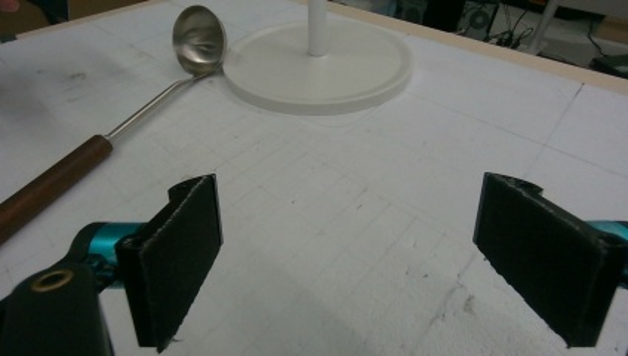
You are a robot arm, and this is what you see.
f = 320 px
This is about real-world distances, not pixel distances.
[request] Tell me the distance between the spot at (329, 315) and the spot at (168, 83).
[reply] approximately 29 centimetres
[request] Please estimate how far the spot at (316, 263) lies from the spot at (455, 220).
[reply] approximately 9 centimetres
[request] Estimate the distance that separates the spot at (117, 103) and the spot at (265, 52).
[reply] approximately 16 centimetres
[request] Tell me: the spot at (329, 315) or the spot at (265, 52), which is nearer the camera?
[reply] the spot at (329, 315)
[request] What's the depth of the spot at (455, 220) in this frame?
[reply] approximately 20 centimetres
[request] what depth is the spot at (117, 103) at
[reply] approximately 31 centimetres
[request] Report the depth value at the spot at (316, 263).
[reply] approximately 18 centimetres
